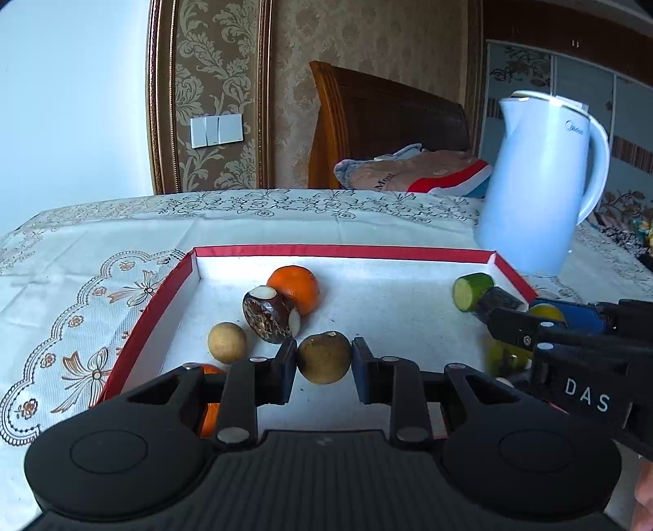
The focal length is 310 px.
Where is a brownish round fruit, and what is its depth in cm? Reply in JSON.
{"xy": [323, 354], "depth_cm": 13.5}
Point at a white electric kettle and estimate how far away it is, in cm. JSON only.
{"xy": [536, 201], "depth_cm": 30.5}
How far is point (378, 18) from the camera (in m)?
1.133
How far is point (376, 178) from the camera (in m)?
1.008
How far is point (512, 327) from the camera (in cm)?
15.1
